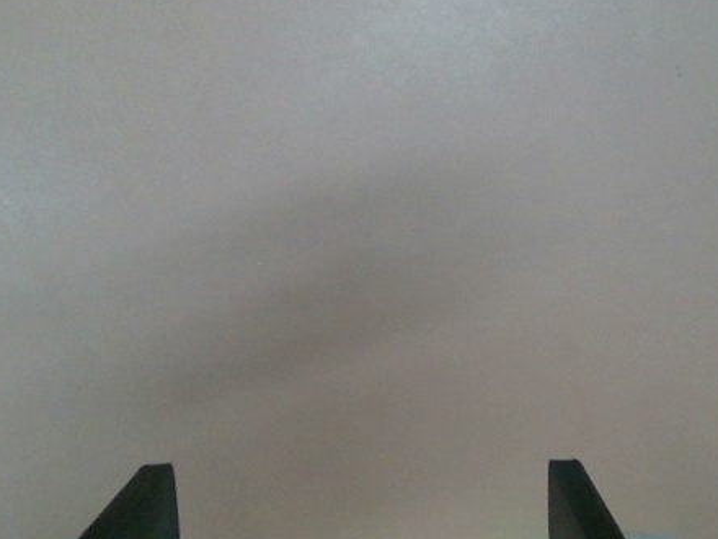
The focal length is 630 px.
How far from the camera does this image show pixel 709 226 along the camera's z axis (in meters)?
0.584

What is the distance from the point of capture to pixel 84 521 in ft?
2.284

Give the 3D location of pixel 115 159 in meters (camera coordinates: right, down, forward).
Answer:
(-0.225, -0.103, 0.598)

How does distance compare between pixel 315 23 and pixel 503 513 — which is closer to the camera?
pixel 315 23

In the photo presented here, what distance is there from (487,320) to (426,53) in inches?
10.28

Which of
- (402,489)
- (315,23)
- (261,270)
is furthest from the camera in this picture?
(402,489)

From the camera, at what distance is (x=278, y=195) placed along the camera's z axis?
1.962 feet

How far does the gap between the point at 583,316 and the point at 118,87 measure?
1.604ft

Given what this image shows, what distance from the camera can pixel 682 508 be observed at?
2.169 ft

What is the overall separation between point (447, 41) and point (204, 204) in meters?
0.271

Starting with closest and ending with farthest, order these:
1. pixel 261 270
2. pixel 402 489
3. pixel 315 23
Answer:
pixel 315 23
pixel 261 270
pixel 402 489

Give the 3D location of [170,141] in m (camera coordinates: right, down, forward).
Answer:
(-0.173, -0.119, 0.591)

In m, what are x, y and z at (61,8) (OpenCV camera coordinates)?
(-0.263, -0.231, 0.566)

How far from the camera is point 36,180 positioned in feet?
1.989

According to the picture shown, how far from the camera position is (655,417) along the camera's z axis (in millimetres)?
635

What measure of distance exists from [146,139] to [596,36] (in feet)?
1.385

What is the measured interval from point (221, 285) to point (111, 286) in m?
0.106

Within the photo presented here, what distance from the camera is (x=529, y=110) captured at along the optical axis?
566 millimetres

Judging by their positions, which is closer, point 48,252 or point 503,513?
point 48,252

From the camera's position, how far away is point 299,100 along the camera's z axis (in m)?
0.575

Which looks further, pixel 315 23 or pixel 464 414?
pixel 464 414

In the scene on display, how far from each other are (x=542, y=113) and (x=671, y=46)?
0.428 feet

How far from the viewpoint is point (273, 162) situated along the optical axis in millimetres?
591
